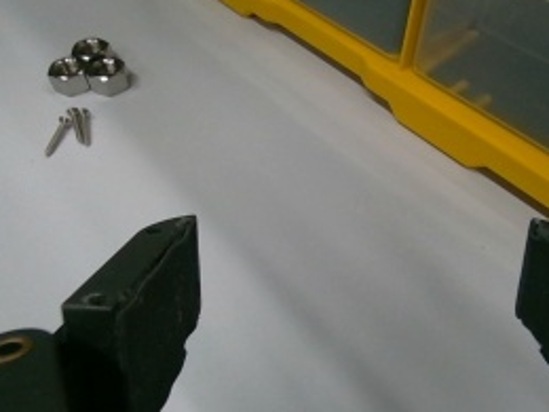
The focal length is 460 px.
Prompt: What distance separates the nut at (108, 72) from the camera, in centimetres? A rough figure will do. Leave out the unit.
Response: 26

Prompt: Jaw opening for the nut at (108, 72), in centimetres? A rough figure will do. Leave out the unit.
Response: 2

